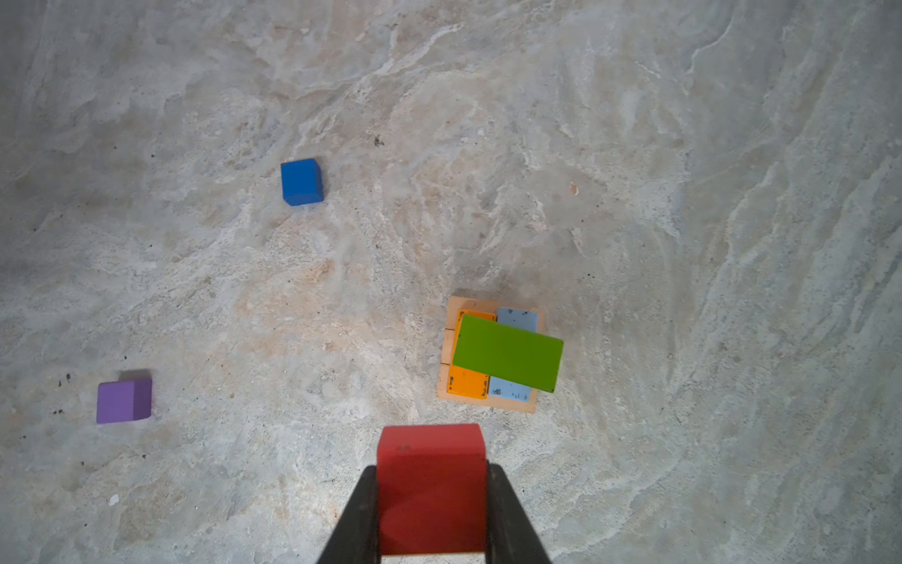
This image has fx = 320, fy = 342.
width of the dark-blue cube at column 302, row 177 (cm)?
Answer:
Somewhere near 3.2 cm.
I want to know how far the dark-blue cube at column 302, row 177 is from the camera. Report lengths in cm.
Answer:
It's 26.6 cm away.
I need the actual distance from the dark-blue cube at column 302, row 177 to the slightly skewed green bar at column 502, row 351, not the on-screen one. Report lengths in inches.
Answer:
Approximately 8.4 in.
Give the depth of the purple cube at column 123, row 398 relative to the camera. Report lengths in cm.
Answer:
Its depth is about 24.7 cm.
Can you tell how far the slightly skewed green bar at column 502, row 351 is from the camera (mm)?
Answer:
The depth is 185 mm.
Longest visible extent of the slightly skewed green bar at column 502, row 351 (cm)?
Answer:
6.0 cm or so.
